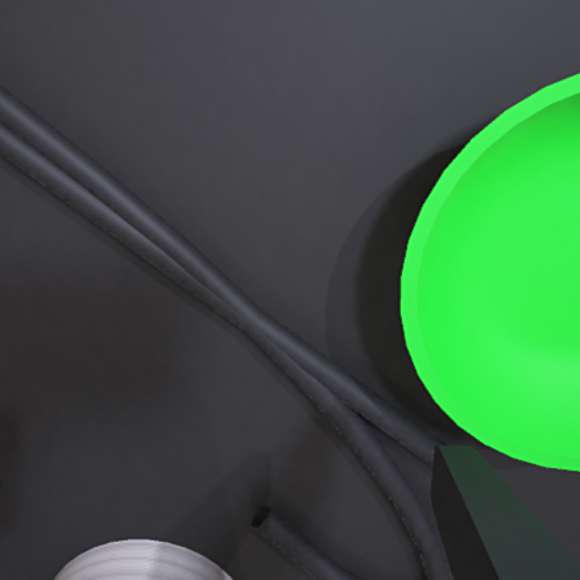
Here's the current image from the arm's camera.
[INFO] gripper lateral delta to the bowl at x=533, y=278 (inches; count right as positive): 2.5
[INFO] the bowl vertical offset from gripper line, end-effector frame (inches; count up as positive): 0.6
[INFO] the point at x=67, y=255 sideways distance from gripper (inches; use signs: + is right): -1.4
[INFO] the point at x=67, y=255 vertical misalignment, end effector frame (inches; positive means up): 0.7
